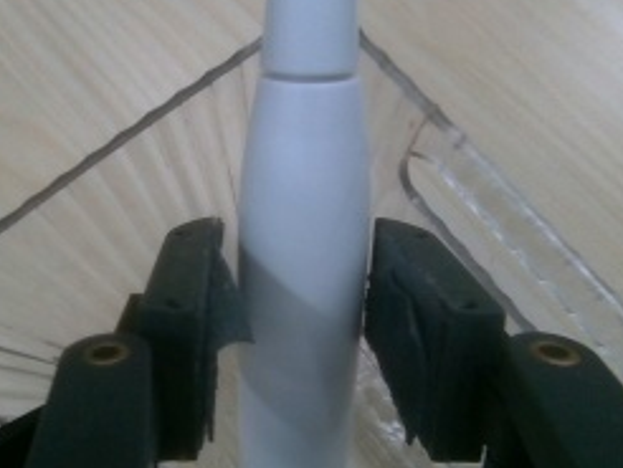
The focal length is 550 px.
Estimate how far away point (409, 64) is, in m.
0.225
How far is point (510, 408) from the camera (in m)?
0.065
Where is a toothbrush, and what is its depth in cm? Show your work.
Position in the image: (302, 206)
Edge pixels: (241, 225), (368, 225)
Apparent size = 368 − 241 = 127 px
Physical size ≈ 2.0 cm
Distance from the camera = focal length × physical size / apparent size = 550 × 2.0 / 127 = 8.7 cm
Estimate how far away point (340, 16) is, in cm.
7.7
